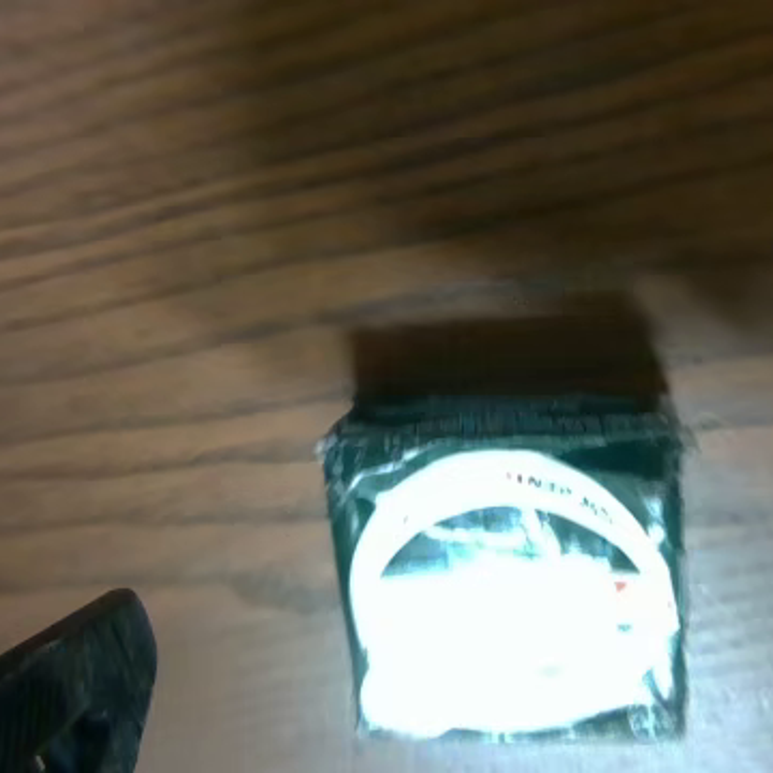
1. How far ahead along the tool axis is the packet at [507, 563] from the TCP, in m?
0.025
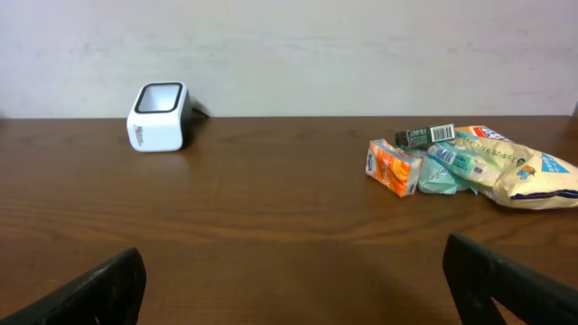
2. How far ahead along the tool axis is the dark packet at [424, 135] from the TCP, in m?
0.300
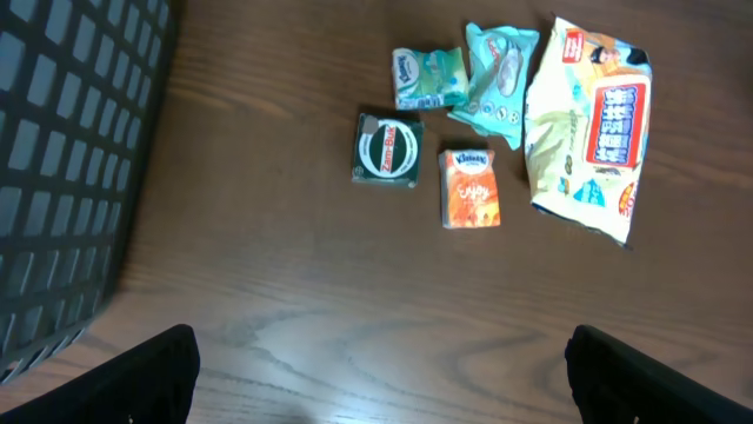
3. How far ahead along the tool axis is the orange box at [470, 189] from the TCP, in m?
0.262
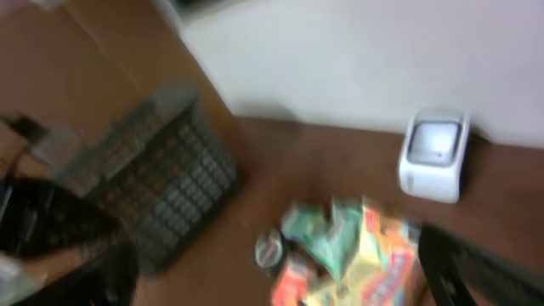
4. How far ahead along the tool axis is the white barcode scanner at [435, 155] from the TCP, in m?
0.332
